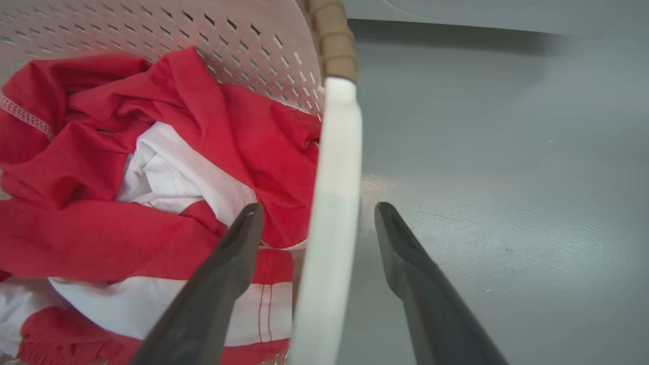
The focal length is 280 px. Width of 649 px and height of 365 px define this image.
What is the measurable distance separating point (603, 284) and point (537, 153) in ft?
0.320

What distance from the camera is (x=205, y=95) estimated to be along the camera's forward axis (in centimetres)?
15.6

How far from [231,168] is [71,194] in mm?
102

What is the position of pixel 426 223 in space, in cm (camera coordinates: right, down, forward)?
(7.4, 3.0, 20.1)

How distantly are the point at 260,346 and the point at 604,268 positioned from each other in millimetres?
223

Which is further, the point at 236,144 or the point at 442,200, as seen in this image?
the point at 442,200

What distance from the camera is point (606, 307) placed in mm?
170

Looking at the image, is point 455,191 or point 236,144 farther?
point 455,191

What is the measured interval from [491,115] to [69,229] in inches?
10.77

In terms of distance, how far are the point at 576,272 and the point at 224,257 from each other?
224 millimetres

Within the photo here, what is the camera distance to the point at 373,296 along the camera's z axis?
20.0cm

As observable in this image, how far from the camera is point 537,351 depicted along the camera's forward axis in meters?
0.175

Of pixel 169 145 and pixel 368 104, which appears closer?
pixel 169 145

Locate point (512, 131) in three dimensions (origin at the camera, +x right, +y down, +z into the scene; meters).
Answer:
(0.132, -0.036, 0.197)

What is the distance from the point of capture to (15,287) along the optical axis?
14.2cm

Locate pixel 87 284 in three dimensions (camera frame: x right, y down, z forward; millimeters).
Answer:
(-121, 52, 139)

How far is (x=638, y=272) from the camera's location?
16.9 centimetres

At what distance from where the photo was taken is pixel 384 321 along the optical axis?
0.198 meters

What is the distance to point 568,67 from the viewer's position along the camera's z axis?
19.5 cm

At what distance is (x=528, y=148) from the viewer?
19.4 cm

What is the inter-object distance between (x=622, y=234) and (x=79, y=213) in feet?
1.099
